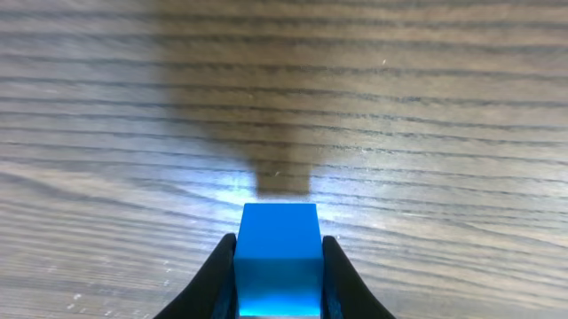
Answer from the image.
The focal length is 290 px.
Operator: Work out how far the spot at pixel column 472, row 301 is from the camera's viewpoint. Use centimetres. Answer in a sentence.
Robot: It's about 16.9cm away.
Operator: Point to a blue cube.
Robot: column 280, row 225
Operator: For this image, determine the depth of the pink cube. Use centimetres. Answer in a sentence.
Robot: I can't tell, because I don't see any pink cube.
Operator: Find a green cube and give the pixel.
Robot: I can't answer that: there isn't a green cube in the photo.
